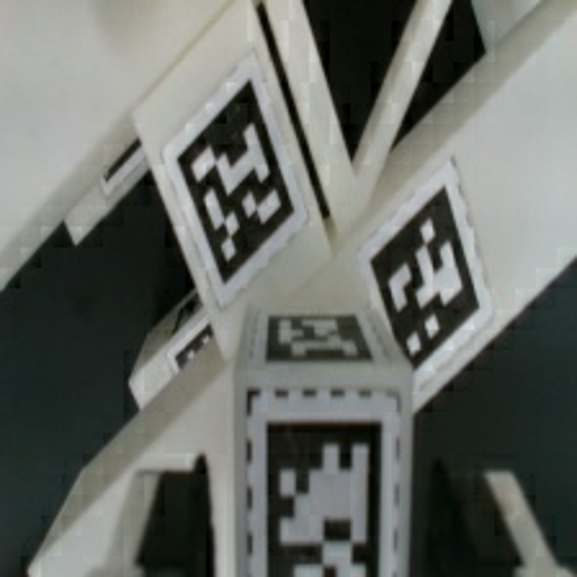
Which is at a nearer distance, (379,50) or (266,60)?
(266,60)

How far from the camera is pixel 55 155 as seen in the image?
4.02 inches

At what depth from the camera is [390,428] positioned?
2.95 inches

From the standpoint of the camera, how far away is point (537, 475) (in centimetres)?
20.7

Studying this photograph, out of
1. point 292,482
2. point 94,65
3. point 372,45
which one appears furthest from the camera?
point 372,45

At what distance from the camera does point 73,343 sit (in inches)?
7.88

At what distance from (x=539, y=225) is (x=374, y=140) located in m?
0.04

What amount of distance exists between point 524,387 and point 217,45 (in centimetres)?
17.6

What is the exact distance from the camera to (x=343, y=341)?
85 millimetres

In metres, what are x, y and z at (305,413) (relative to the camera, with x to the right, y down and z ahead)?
(0.002, 0.013, 0.074)

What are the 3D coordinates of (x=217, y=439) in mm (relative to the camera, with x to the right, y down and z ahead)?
(-21, 24, 112)

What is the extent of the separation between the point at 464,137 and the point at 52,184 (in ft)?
0.34

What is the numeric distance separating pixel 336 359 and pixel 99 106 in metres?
0.07

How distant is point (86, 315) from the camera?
198 mm

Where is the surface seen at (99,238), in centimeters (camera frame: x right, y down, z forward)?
(-9.2, -1.2, 19.4)

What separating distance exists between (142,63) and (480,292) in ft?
0.30

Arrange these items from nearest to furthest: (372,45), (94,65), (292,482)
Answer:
(292,482), (94,65), (372,45)

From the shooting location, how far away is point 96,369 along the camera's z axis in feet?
0.66

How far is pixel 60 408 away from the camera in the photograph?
20.4cm

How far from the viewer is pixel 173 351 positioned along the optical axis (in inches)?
7.66

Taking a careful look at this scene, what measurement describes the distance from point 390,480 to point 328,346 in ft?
0.06

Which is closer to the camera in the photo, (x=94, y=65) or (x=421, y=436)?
(x=94, y=65)
